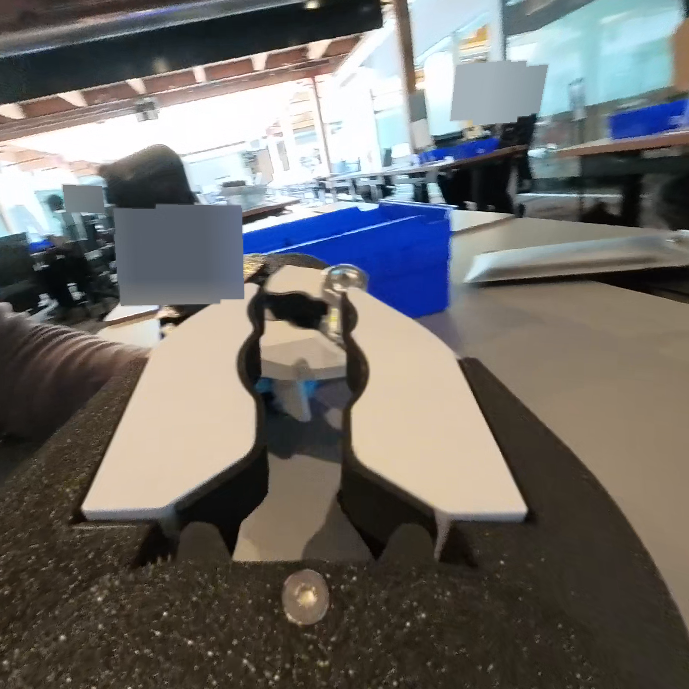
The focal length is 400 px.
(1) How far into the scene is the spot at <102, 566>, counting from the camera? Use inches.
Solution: 2.1 in
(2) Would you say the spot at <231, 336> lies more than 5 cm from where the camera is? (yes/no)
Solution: Yes
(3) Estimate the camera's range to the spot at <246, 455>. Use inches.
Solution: 2.7 in
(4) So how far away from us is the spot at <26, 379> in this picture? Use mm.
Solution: 307 mm
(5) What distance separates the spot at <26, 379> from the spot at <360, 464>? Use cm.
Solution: 35.7 cm
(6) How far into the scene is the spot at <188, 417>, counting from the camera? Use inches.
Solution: 3.0 in
